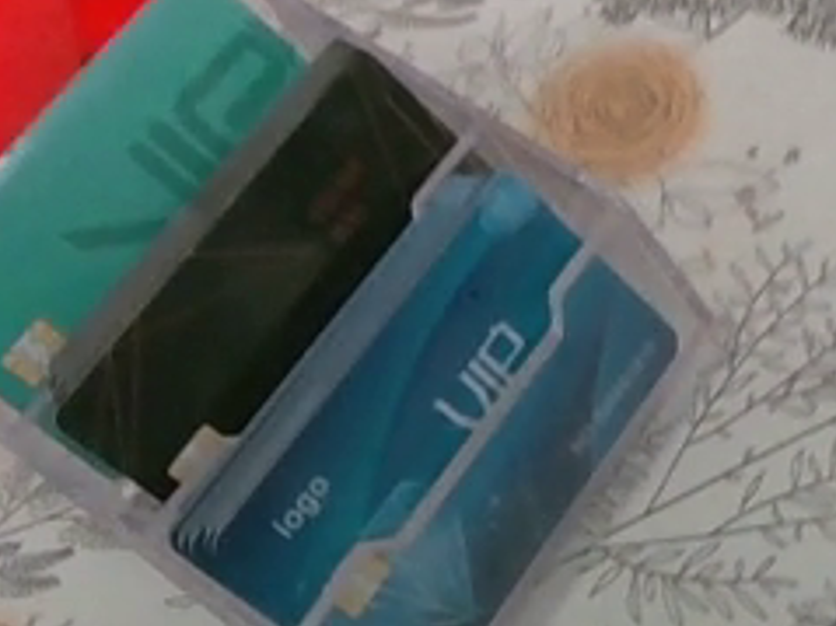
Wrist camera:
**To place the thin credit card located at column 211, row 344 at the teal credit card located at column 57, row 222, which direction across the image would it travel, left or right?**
Left

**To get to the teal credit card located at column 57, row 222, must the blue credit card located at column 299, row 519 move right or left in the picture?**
Left

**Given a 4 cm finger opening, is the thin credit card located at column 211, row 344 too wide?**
No

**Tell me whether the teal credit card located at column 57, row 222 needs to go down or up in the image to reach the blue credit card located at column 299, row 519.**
Down

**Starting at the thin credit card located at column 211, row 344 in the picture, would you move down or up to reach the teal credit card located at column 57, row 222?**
Up

